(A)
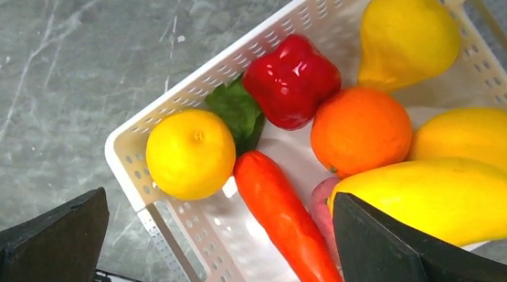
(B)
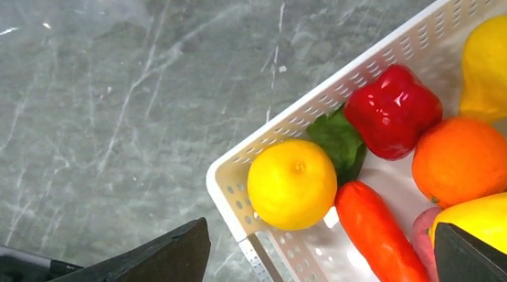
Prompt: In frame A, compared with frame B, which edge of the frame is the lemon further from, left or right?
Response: right

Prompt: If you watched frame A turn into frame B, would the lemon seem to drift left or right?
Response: right

